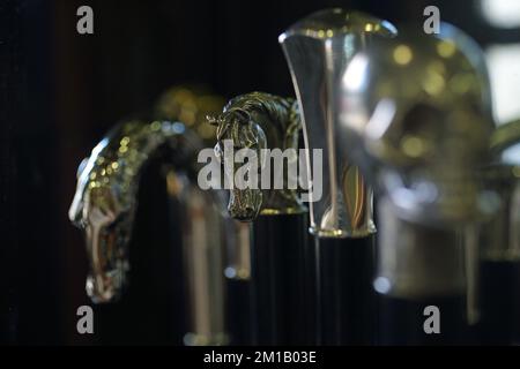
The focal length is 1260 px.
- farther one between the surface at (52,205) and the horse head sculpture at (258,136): the surface at (52,205)
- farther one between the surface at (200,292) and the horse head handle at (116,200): the surface at (200,292)
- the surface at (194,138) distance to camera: 52.4 centimeters
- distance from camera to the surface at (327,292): 46.3 centimeters
